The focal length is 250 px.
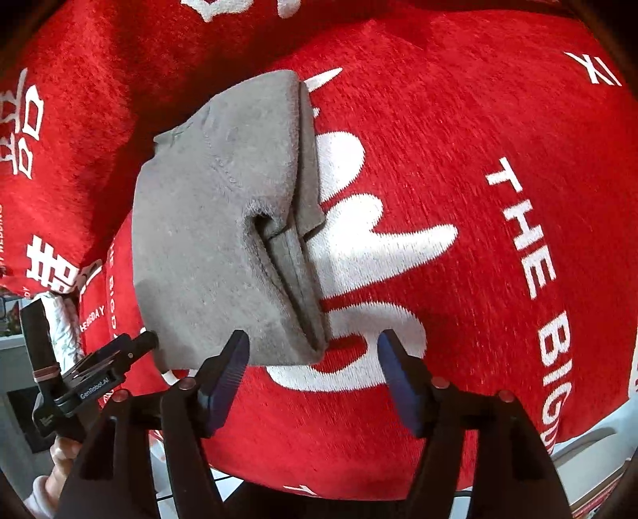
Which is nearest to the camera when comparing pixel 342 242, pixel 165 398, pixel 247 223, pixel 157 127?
pixel 165 398

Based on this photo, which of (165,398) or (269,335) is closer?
(165,398)

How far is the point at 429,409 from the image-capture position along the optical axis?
0.064 meters

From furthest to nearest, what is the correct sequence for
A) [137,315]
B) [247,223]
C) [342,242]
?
[137,315] → [342,242] → [247,223]

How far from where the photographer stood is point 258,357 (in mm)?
148

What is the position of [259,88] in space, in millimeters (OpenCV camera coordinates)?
(-48, -159, 168)

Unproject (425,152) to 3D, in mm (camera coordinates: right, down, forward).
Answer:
(78, -82, 145)

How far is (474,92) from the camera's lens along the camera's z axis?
13.0 cm

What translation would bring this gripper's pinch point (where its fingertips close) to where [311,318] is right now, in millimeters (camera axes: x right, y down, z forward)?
(-2, -8, 15)

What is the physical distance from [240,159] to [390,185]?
10.8 cm

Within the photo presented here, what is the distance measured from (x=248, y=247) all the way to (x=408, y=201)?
104mm

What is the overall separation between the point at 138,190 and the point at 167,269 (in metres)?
0.143

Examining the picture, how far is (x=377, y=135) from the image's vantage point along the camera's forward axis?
6.25 inches

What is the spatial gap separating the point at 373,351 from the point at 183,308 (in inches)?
5.95

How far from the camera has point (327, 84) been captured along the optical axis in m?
0.181

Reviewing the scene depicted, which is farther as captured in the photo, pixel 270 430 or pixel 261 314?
pixel 270 430

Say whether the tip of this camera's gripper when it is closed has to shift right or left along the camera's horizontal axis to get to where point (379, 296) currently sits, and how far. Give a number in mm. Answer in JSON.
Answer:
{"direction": "right", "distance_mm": 40}

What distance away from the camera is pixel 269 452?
0.614 feet

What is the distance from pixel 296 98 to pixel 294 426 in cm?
26.3

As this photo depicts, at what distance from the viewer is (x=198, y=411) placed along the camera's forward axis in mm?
65

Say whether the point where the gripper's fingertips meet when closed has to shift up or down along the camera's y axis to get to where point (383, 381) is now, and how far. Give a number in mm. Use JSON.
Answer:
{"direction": "down", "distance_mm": 36}

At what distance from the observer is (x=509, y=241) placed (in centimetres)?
12.2

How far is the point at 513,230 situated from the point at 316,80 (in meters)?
0.212

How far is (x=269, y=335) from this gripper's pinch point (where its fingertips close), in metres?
0.030

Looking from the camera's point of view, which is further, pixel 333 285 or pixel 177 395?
pixel 333 285

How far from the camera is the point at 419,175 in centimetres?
14.5

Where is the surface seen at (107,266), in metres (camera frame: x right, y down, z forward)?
(-0.489, -0.010, 0.430)
